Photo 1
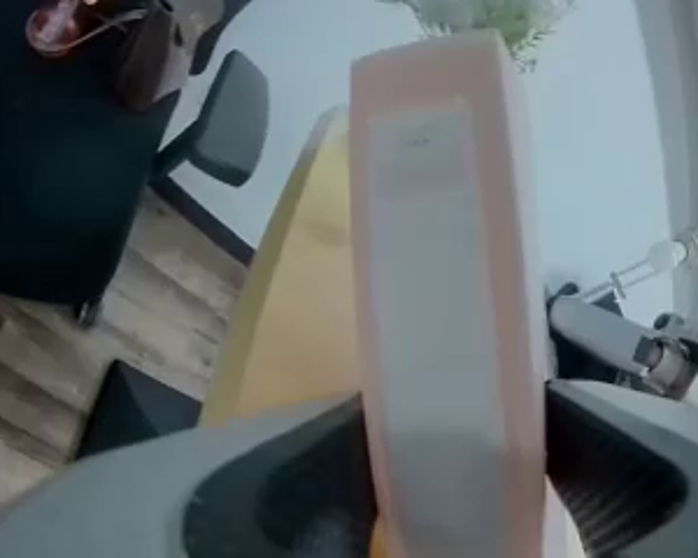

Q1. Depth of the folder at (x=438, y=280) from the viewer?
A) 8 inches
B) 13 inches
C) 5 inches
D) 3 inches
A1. D)

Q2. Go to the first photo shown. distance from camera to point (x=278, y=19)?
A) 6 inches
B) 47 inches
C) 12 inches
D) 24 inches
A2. D)

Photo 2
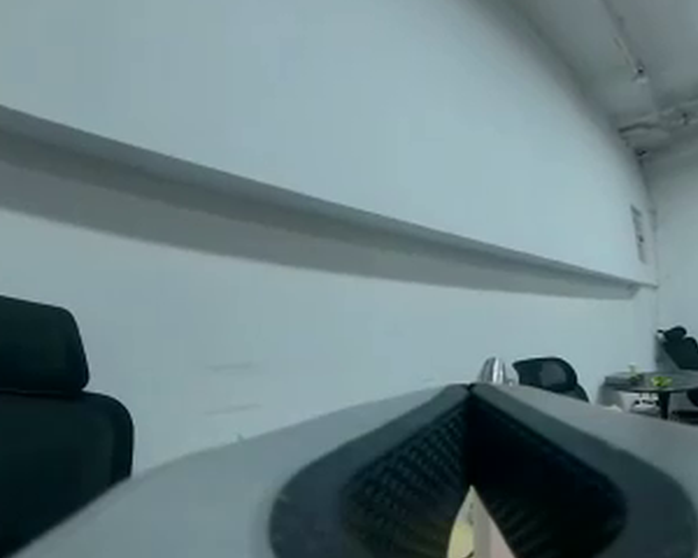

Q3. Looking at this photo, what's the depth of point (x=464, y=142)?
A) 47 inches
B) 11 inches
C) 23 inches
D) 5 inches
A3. A)

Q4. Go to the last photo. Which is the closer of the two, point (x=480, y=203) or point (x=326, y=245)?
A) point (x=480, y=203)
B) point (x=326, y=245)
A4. B)

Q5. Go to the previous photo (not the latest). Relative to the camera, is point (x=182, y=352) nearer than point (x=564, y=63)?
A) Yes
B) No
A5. B)

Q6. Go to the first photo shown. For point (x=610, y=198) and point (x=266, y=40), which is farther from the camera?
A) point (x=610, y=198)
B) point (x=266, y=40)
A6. A)

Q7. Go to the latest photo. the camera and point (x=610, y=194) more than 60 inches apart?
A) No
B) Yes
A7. B)

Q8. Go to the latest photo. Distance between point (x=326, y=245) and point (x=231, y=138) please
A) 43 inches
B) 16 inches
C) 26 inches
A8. B)

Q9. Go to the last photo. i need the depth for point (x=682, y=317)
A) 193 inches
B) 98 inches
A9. B)

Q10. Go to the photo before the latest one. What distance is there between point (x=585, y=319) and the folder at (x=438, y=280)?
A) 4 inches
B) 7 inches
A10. B)

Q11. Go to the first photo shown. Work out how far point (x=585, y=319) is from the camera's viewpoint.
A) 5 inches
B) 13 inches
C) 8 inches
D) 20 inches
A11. C)

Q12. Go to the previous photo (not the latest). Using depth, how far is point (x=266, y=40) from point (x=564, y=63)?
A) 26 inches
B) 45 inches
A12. A)

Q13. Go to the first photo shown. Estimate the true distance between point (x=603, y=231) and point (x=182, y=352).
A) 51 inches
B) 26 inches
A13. A)

